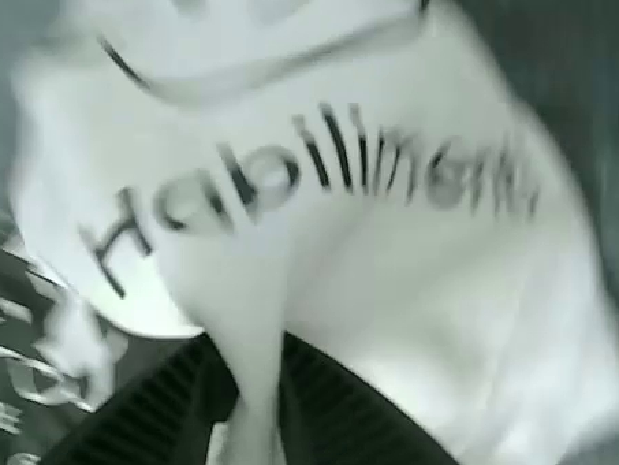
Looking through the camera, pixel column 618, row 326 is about 24.7 cm away.
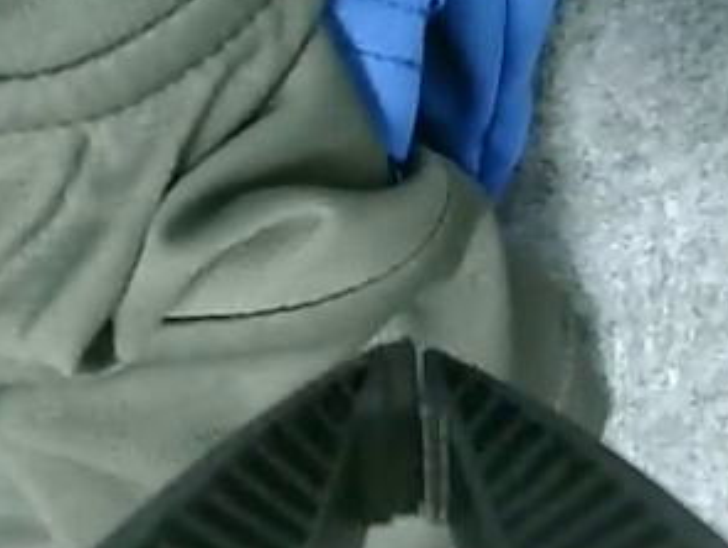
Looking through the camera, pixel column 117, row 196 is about 12.9 cm away.
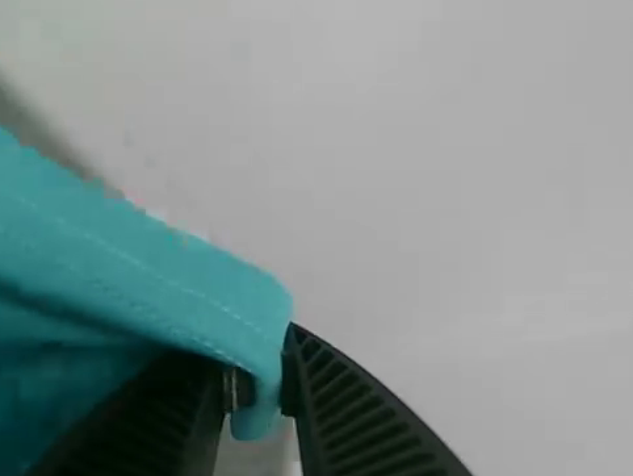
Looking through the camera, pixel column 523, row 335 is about 62.3 cm away.
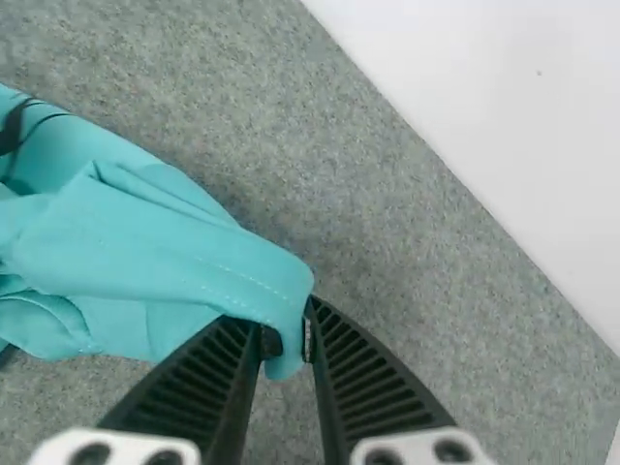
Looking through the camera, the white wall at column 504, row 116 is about 38.4 cm away.
